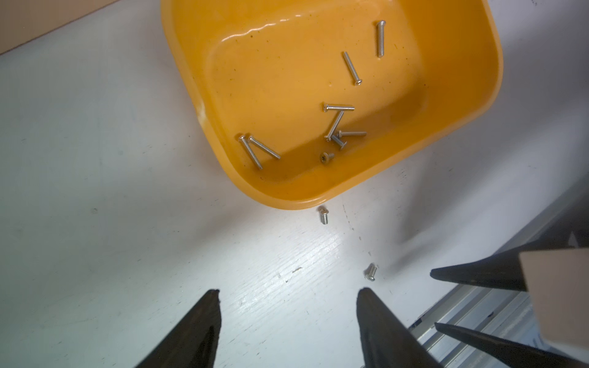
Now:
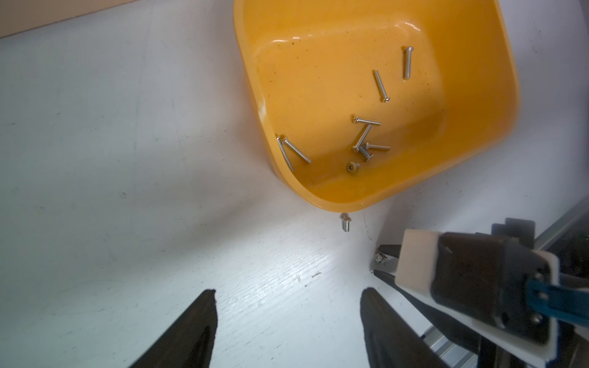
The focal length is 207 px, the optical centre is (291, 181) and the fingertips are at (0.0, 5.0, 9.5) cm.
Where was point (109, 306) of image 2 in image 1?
[93, 316]
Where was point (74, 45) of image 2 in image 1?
[28, 71]
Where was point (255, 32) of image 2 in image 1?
[205, 30]
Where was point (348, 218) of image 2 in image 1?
[326, 210]
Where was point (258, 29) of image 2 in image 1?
[209, 27]
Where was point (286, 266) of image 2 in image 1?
[265, 264]
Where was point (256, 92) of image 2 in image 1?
[193, 97]
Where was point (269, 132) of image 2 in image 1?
[211, 137]
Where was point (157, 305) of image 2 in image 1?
[139, 312]
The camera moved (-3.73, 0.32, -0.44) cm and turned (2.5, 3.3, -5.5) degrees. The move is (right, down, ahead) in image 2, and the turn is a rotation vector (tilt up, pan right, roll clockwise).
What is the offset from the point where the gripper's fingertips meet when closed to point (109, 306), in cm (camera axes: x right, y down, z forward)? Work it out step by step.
Match in image 1: (93, 316)
Lens distortion: small
Corrected for the turn = (93, 316) rotated by (-2.5, -3.3, 5.5) degrees = (48, 316)
Disparity in x = 48 - 109 = -61 px
Pixels from centre = 48 - 291 = -243 px
Depth = (focal length * move right - pixels from centre * move ahead) / disparity = (207 * (-3.73) - (-243) * (-0.44)) / (-61) = (-772.11 - 106.92) / (-61) = -879.03 / (-61) = 14.4 cm
Right of the camera: about -12.7 cm
Down from the camera: about 8.2 cm
From the fingertips = (right, down, depth) - fingertips = (-12.7, 8.2, 14.4) - (0.0, 5.0, 9.5) = (-12.7, 3.2, 4.9) cm
Is that point where the fingertips would close? no
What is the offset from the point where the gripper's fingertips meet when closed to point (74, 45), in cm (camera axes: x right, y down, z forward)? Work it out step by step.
Match in image 1: (28, 71)
Lens distortion: small
Corrected for the turn = (28, 71) rotated by (-2.5, -3.3, 5.5) degrees = (14, 48)
Disparity in x = 14 - 74 = -60 px
Pixels from centre = 14 - 291 = -277 px
Depth = (focal length * move right - pixels from centre * move ahead) / disparity = (207 * (-3.73) - (-277) * (-0.44)) / (-60) = (-772.11 - 121.88) / (-60) = -893.99 / (-60) = 14.9 cm
Right of the camera: about -15.7 cm
Down from the camera: about -9.2 cm
From the fingertips = (right, down, depth) - fingertips = (-15.7, -9.2, 14.9) - (0.0, 5.0, 9.5) = (-15.7, -14.2, 5.4) cm
Is that point where the fingertips would close? no
